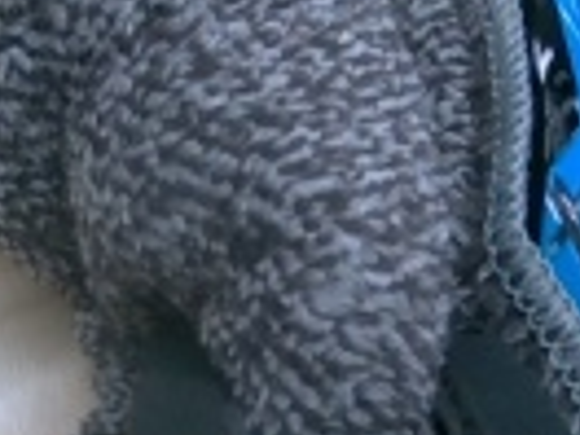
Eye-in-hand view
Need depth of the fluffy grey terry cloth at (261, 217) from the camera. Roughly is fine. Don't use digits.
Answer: eight centimetres
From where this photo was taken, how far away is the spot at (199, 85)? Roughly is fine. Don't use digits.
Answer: eight centimetres
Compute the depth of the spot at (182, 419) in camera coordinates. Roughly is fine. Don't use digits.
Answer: seven centimetres
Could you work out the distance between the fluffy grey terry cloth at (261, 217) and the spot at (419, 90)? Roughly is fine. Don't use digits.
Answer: two centimetres
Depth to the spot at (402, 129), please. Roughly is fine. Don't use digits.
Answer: eight centimetres
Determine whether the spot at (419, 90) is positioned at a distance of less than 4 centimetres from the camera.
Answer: no
